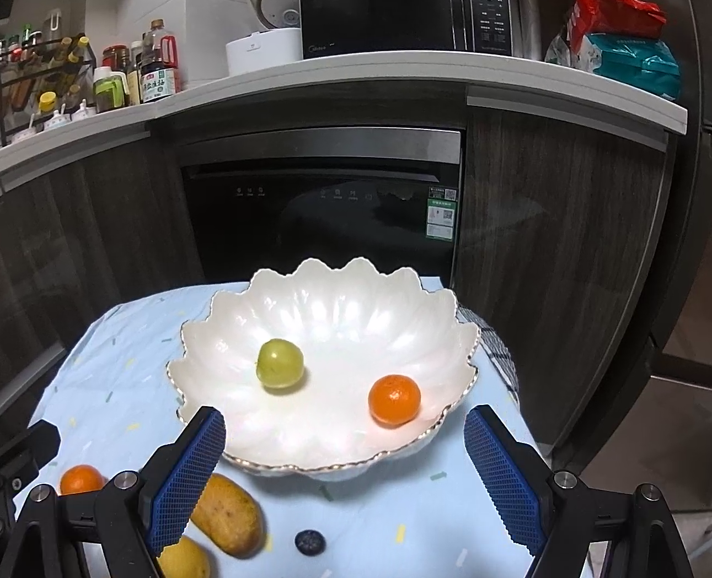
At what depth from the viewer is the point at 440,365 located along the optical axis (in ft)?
1.03

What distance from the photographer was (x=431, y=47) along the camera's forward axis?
1.729 ft

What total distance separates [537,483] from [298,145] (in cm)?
57.5

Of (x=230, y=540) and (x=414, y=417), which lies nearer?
(x=230, y=540)

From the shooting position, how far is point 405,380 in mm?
276

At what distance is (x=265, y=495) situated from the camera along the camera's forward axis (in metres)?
0.23

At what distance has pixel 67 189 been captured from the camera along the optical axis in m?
0.44

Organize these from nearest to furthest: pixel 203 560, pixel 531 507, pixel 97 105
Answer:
pixel 531 507 → pixel 203 560 → pixel 97 105

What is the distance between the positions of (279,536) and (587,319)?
550 millimetres

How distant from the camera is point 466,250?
520mm

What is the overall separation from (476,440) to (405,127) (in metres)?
0.47

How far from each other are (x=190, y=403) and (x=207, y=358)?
75 mm

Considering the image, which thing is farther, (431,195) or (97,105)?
(97,105)

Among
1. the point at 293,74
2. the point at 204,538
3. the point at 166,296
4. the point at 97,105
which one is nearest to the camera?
the point at 204,538

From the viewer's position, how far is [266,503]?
21.9cm

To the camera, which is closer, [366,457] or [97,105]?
[366,457]

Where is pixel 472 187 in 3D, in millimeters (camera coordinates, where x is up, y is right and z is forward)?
(152, 173, 469)

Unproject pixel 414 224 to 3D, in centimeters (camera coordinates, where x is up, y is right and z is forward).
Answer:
(10.4, 9.4, 53.4)

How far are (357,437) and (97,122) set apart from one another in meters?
0.69

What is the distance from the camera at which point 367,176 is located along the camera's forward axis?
525 mm

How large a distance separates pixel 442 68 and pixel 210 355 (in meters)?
0.45

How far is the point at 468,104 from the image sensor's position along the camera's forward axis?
1.341 ft

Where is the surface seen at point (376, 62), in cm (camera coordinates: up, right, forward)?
(31.6, 3.2, 39.6)
